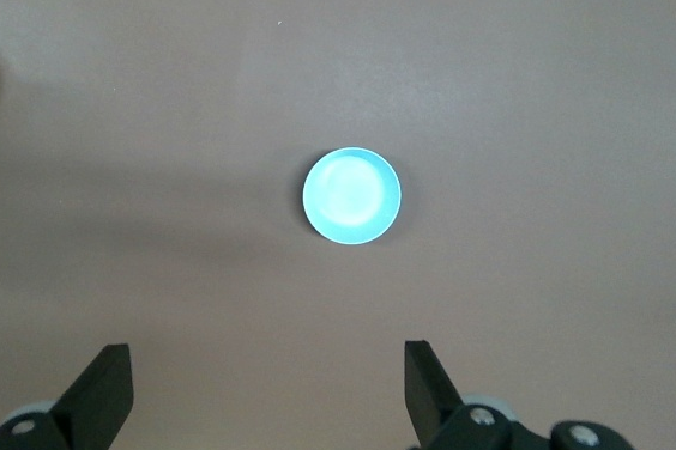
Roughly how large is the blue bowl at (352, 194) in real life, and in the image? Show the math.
True size ≈ 12.2 cm
Edge pixels: (303, 195), (400, 195)
Size in the image = 400 - 303 = 97 px
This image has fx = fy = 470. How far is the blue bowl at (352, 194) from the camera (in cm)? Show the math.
Depth = focal length · true size / size in the image = 470 · 12.2 / 97 = 59.1 cm
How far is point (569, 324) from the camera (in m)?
0.635
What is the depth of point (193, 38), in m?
0.591
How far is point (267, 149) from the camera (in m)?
0.608
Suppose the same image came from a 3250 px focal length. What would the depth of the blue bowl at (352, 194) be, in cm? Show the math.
Depth = focal length · true size / size in the image = 3250 · 12.2 / 97 = 408.8 cm
